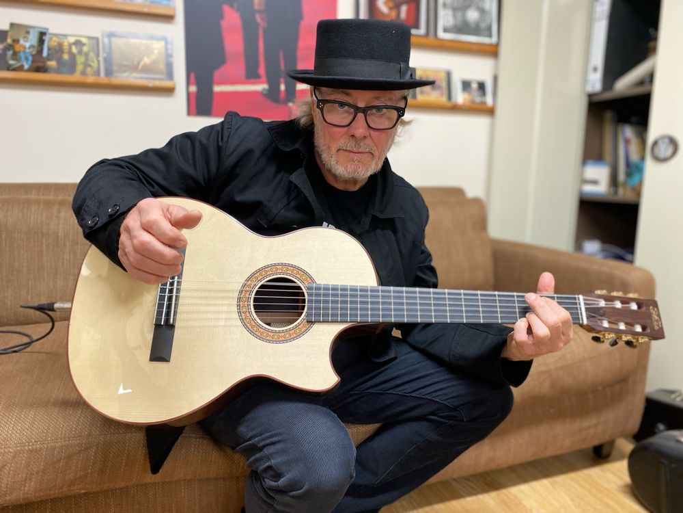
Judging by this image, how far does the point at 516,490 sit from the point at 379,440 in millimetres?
633

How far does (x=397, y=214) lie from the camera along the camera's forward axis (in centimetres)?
125

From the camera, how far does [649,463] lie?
1.40m

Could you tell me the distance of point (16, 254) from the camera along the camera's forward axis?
1.45m

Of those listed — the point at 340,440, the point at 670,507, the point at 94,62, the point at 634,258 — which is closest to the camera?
the point at 340,440

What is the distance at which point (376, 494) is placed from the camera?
47.4 inches

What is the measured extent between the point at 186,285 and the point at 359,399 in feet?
1.64

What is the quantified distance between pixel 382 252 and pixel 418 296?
0.19 m

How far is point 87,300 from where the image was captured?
0.97 metres

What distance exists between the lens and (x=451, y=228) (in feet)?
6.63

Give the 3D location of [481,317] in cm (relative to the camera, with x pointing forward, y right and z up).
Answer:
(108, 31, -13)

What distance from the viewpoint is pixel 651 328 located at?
1.09m

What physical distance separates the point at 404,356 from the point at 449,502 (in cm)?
54

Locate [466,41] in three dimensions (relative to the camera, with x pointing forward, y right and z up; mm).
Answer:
(2236, 565, 974)

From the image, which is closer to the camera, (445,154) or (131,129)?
(131,129)

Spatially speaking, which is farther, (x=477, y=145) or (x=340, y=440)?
(x=477, y=145)

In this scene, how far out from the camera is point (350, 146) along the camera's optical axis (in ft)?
3.75

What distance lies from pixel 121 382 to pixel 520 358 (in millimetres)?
843

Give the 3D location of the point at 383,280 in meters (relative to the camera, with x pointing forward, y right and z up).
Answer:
(1.20, 0.10, -0.06)

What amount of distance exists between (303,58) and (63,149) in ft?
3.08

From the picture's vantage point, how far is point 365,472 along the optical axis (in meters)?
1.19

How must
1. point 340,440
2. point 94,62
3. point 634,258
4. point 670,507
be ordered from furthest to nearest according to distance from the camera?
1. point 634,258
2. point 94,62
3. point 670,507
4. point 340,440

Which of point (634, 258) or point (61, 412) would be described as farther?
point (634, 258)
